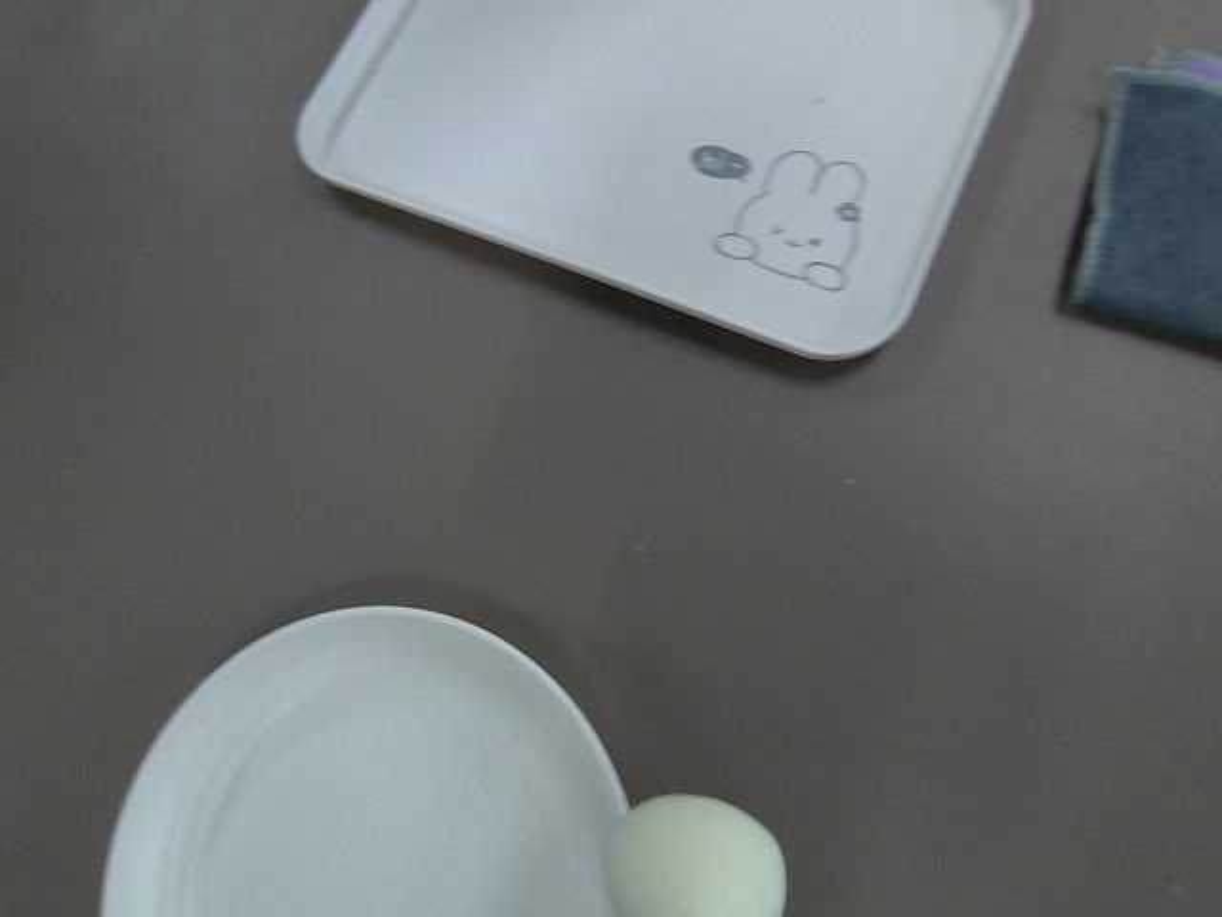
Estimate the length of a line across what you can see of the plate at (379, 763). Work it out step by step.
Physical size ≈ 17.3 cm
Edge pixels: (144, 762), (610, 762)
Size in pixels = 610 - 144 = 466 px
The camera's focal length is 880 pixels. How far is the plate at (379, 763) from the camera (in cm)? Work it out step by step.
Depth = focal length · physical size / size in pixels = 880 · 17.3 / 466 = 32.7 cm
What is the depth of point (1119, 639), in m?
0.313
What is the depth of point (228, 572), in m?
0.375
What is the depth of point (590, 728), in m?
0.317
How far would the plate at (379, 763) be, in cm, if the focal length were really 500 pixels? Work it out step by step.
Depth = focal length · physical size / size in pixels = 500 · 17.3 / 466 = 18.6 cm
